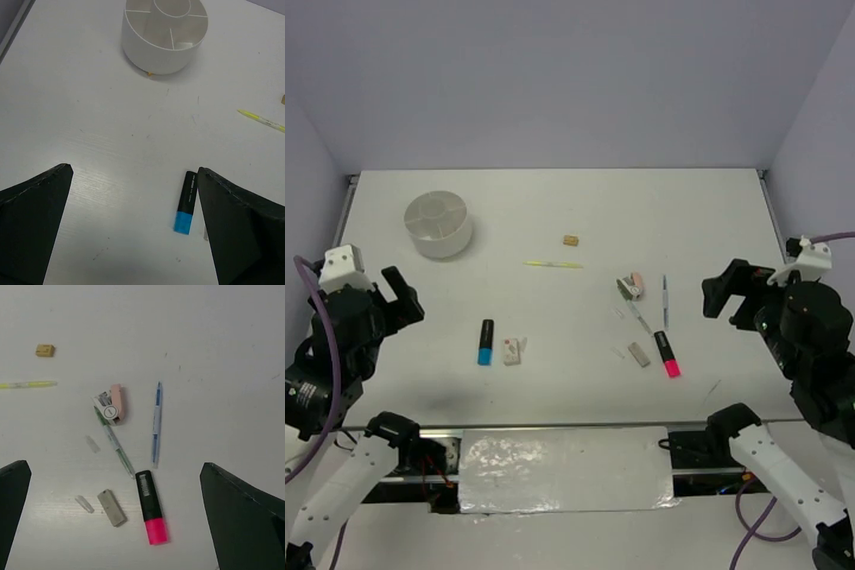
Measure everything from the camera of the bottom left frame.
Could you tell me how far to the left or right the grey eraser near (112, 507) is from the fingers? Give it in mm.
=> Left by 14 millimetres
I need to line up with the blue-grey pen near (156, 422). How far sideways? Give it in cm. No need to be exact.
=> Right by 5 centimetres
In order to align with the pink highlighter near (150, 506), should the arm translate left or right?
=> Right
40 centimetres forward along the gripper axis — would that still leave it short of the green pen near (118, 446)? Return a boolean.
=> False
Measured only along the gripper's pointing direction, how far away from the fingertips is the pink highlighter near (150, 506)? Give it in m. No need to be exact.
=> 0.11 metres
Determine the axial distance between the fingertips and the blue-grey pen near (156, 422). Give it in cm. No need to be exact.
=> 24 centimetres
